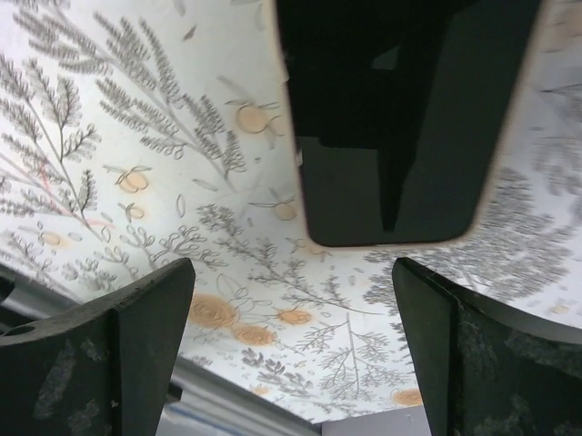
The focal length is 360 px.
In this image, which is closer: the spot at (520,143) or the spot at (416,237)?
spot at (520,143)
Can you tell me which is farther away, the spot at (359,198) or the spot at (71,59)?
spot at (359,198)
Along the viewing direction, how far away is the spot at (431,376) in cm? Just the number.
10.9
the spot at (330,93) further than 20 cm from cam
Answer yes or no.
no
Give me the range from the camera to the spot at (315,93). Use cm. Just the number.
12.2
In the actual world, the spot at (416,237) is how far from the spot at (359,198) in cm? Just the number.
3.8
